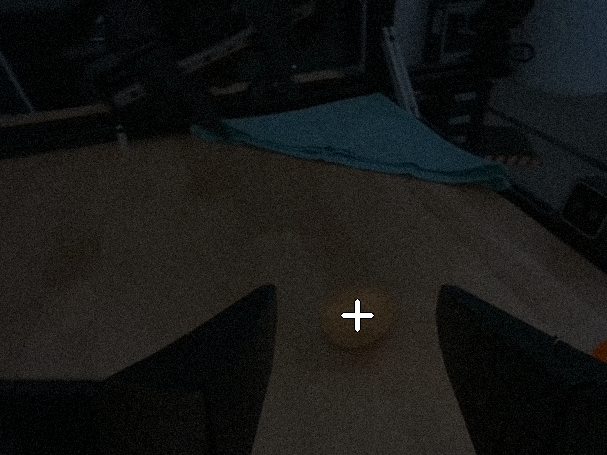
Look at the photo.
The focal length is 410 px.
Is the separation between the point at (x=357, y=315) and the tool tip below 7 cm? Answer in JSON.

{"answer": false}

